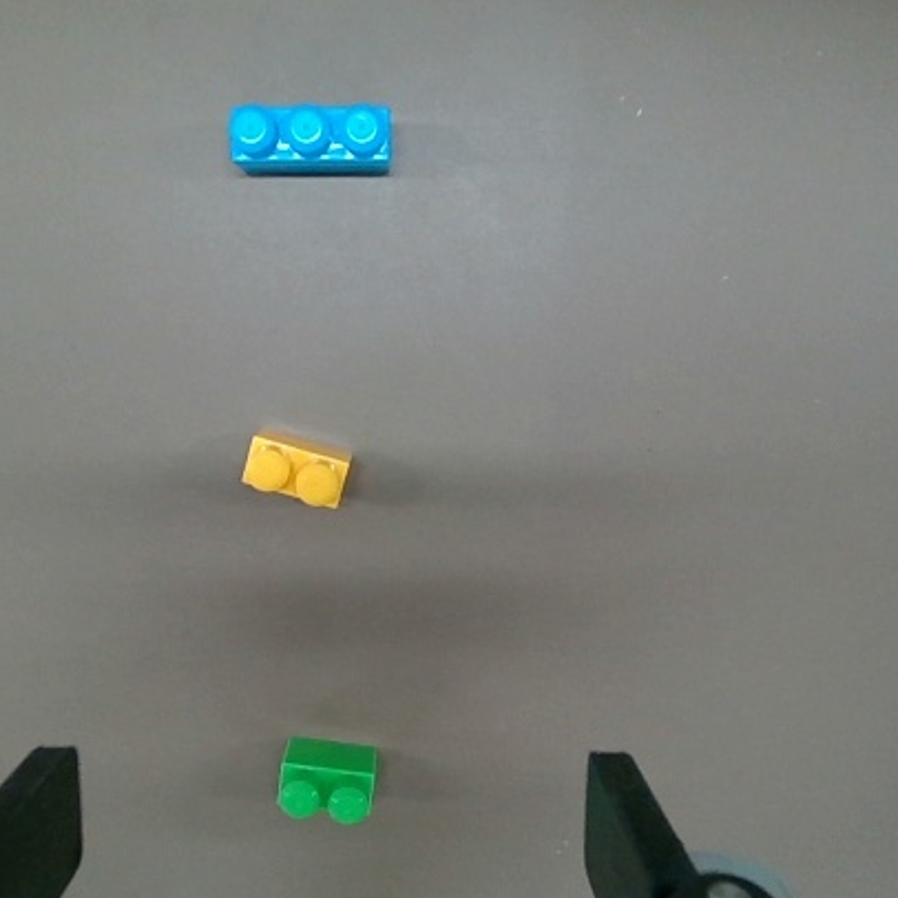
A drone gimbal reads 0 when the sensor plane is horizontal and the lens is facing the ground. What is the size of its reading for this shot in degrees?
10
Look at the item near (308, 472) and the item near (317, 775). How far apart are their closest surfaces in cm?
18
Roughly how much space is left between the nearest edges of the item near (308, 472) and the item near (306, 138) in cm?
16
